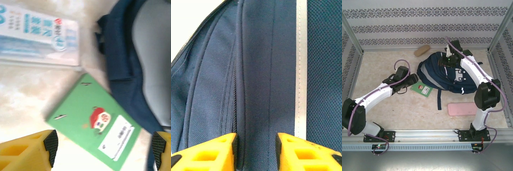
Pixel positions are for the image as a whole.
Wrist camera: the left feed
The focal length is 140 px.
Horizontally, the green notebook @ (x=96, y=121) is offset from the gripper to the left.
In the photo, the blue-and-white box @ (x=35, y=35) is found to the left of the gripper.
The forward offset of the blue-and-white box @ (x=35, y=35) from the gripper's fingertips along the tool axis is 14.0 centimeters.
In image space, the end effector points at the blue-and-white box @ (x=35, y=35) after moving up.
